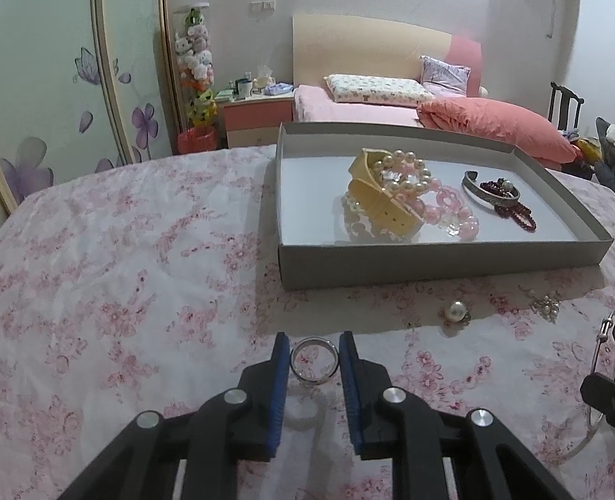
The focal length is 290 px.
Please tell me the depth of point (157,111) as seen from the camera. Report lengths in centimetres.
approx. 153.3 cm

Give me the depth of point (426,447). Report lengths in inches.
approx. 2.1 in

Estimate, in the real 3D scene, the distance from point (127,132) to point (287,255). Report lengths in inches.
approx. 58.9 in

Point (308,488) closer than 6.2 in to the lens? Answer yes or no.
yes

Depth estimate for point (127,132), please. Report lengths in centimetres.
approx. 117.6 cm

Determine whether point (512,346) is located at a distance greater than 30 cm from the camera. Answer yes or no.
no

